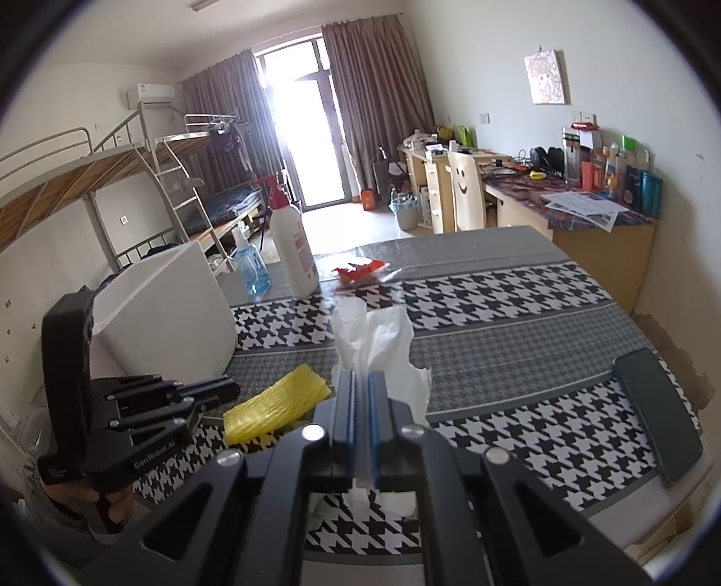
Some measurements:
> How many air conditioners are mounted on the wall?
There is one air conditioner on the wall.
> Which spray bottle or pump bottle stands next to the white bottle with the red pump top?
A clear bottle of blue liquid stands next to it.
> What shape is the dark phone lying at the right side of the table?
A rounded rectangle
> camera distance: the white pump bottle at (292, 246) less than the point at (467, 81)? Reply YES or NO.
YES
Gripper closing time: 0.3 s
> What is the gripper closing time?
0.3 s
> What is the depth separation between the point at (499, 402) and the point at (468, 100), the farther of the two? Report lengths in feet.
5.2 feet
